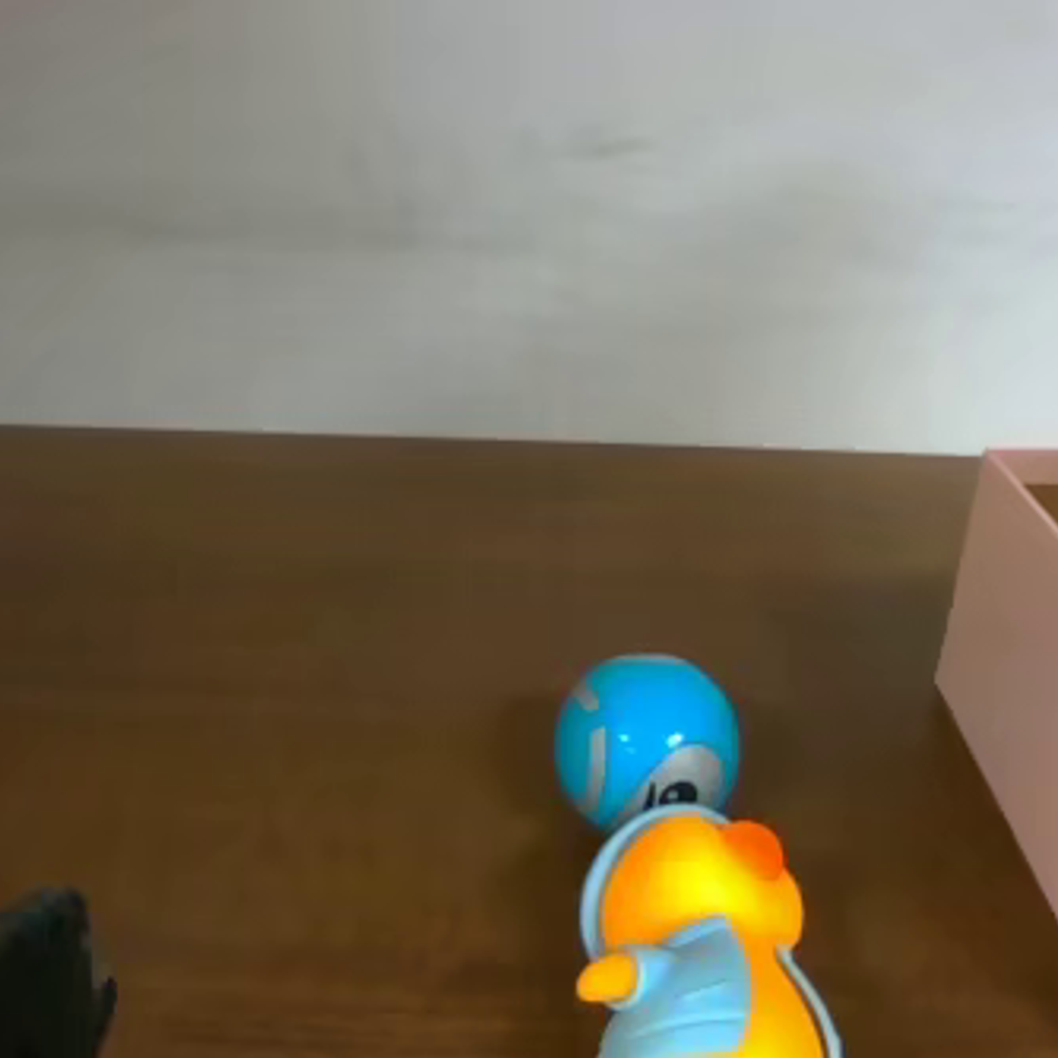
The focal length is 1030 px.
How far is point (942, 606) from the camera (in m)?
0.472
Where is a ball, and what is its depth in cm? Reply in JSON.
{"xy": [644, 723], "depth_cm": 31.4}
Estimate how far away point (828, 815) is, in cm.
35.4
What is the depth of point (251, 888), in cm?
32.4
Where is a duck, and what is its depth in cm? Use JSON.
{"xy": [720, 1056], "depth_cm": 22.2}
